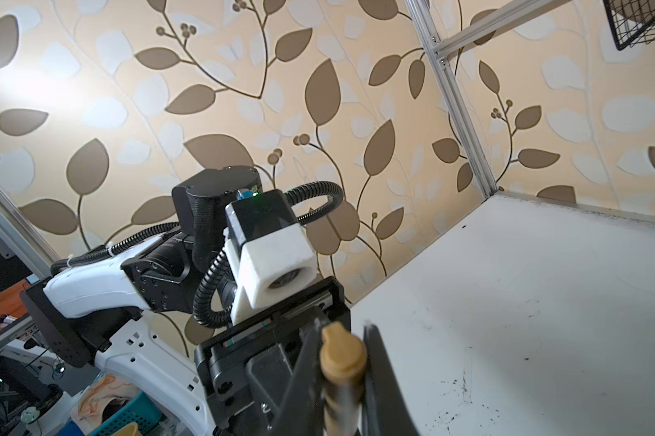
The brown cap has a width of 1.2 cm.
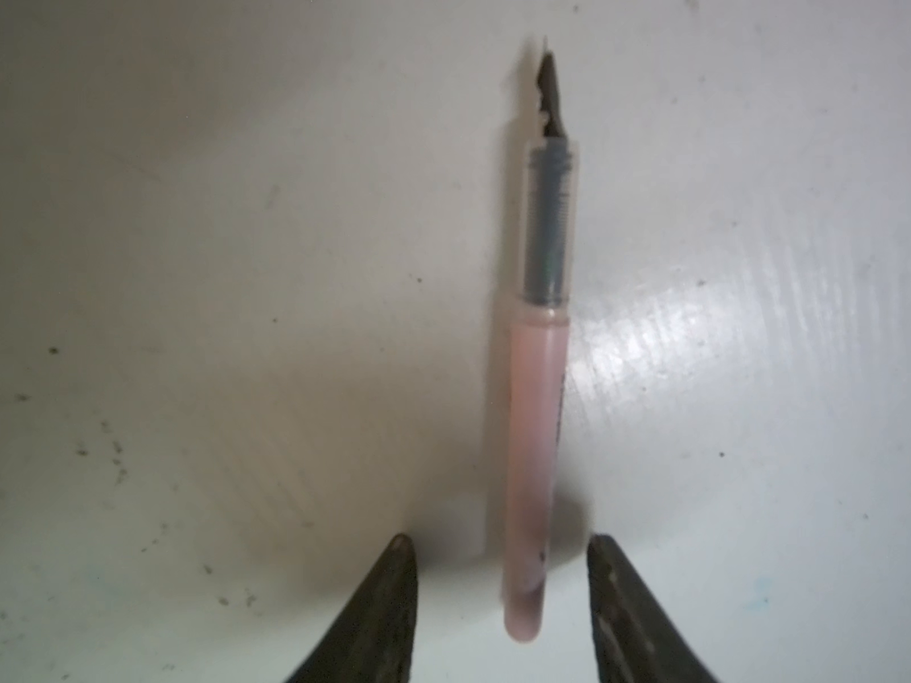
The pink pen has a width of 1.2 cm.
